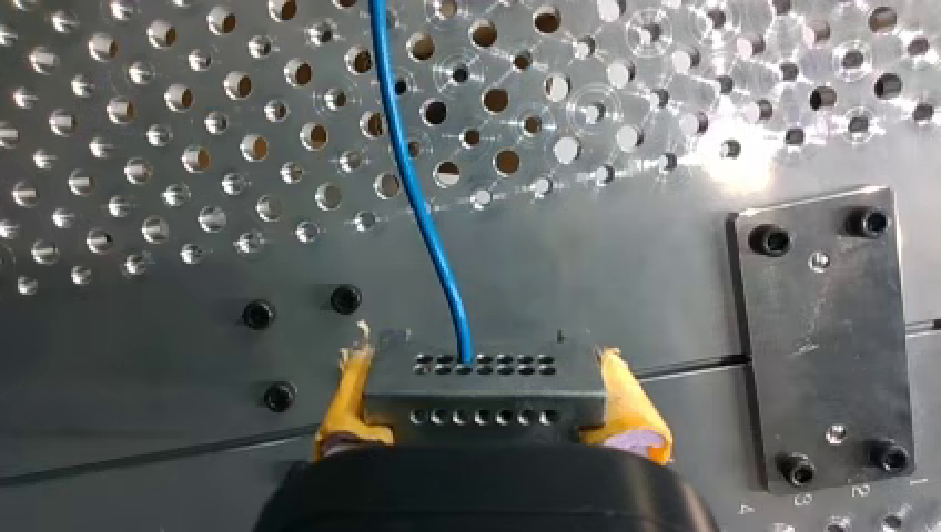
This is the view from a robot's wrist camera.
[request] Which is nearer to us in this shot, the dark screwed plate @ x=828, y=333 or the grey connector block @ x=482, y=402?
[reply] The grey connector block, by the look of it.
[request] Does a 2.1 centimetres opening suffice to grasp the dark screwed plate @ x=828, y=333 across its width?
[reply] nope
[request] How long do you think the dark screwed plate @ x=828, y=333 is? A rough figure will do.
[reply] Looks like 10 centimetres.
